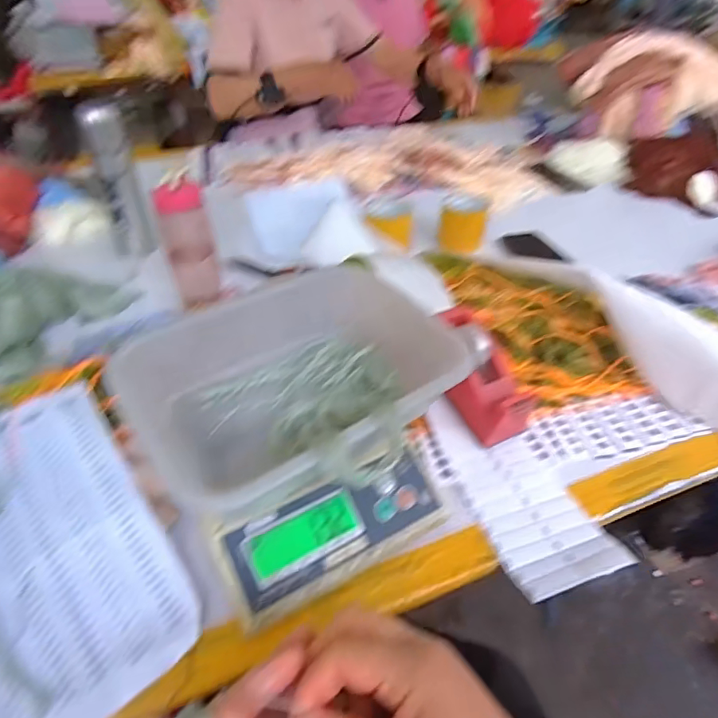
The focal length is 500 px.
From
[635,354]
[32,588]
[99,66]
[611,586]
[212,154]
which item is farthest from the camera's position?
[99,66]

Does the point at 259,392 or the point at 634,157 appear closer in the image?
the point at 259,392

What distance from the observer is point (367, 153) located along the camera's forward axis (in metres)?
1.17

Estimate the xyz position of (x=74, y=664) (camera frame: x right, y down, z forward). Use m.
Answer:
(-0.213, 0.229, 0.375)

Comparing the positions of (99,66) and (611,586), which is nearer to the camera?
(611,586)

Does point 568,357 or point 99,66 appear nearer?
point 568,357

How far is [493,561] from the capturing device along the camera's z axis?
1.468ft

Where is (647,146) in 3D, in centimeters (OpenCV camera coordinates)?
(65.9, -48.4, 114.3)

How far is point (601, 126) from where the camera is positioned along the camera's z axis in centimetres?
119.2

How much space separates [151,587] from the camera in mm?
417

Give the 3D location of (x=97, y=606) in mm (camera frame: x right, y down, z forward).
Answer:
(-211, 200, 405)

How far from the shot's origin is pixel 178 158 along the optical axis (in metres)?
1.17

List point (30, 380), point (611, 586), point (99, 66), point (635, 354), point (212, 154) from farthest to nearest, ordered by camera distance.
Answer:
point (99, 66)
point (212, 154)
point (611, 586)
point (635, 354)
point (30, 380)

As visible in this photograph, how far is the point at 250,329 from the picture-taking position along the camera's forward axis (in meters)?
0.50

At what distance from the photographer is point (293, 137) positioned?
4.285ft

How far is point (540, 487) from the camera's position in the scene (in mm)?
510

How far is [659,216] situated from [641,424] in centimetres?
67.6

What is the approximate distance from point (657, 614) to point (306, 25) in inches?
62.90

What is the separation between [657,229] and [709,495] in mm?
533

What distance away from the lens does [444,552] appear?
45.4 cm

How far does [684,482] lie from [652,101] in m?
0.99

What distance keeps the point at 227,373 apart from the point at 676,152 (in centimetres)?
114.6

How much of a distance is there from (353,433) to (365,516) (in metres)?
0.10
